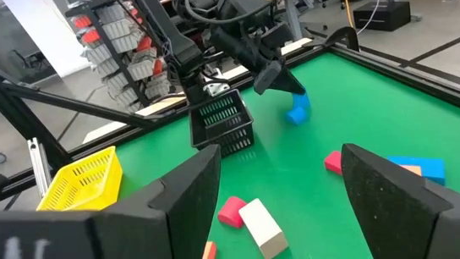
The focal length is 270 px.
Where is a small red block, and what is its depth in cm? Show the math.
Location: (230, 217)
Endpoints: (228, 224), (238, 198)
Size in the image = √((238 − 228)² + (224 − 198)²) = 28 px
True size ≈ 3.5 cm
Distance from the camera = focal length × true size / size in the image = 270 × 3.5 / 28 = 33.8 cm
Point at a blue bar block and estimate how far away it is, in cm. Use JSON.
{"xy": [433, 169], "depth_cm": 29.8}
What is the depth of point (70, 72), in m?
4.489
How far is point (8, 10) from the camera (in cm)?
408.5
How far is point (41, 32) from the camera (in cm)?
416.0
